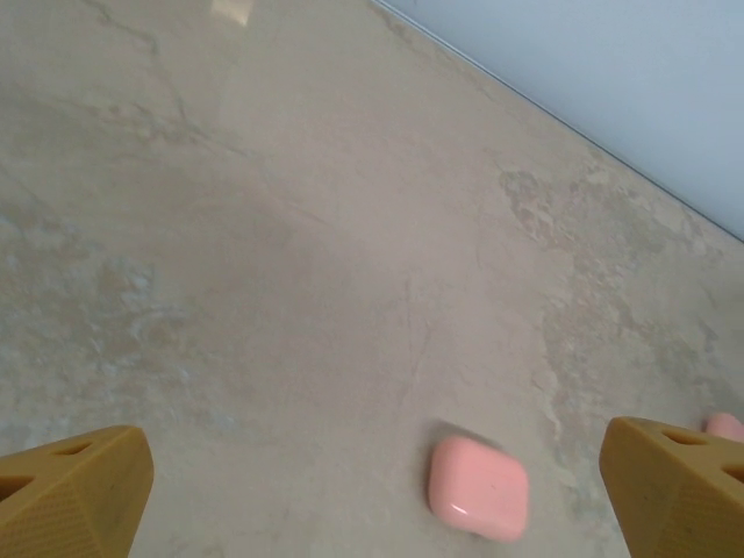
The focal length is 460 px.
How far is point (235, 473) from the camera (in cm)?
19.9
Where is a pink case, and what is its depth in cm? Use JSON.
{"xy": [479, 485], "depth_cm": 23.3}
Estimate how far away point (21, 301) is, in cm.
18.8
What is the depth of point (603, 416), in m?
0.333
